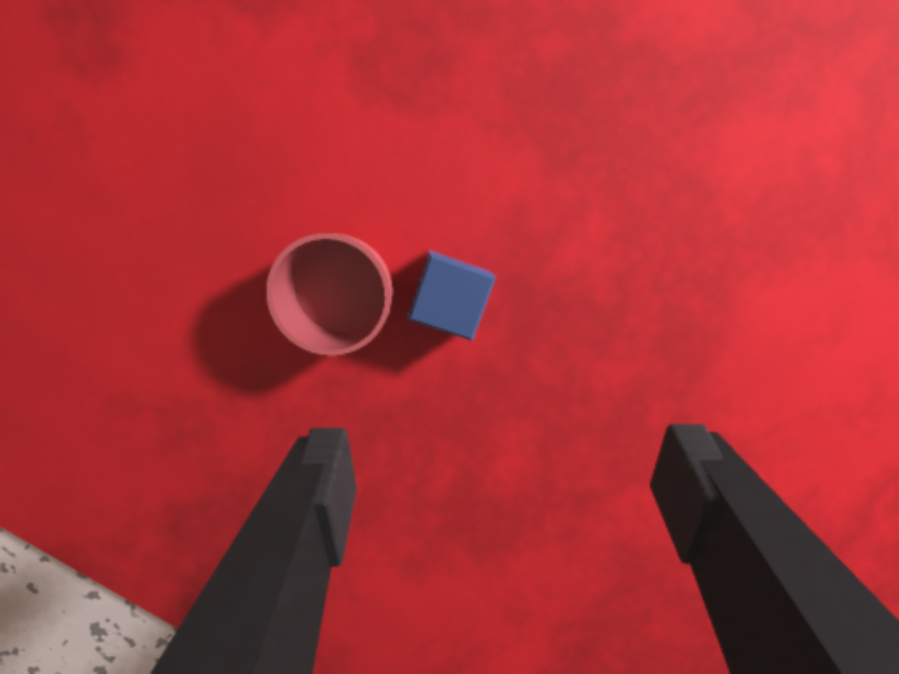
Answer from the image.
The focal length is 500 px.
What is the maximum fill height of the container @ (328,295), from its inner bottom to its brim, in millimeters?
21 millimeters
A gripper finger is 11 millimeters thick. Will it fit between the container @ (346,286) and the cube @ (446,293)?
no
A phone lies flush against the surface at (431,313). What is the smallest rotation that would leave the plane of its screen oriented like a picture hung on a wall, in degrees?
89 deg
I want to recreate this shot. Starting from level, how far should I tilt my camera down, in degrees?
77 deg
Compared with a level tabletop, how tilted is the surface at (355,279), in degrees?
0 deg
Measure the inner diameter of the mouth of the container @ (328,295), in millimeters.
34 millimeters
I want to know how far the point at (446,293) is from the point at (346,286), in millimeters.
39 millimeters
